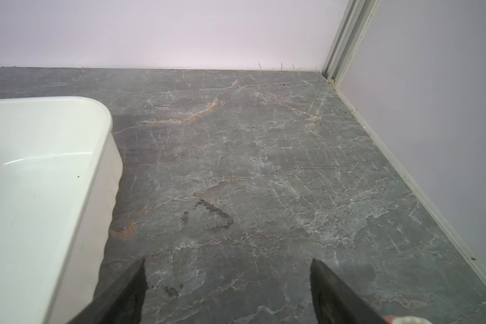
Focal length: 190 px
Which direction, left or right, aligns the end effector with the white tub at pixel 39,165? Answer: Left.
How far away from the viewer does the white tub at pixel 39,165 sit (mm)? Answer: Around 206 mm.
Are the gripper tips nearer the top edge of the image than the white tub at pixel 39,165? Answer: No.
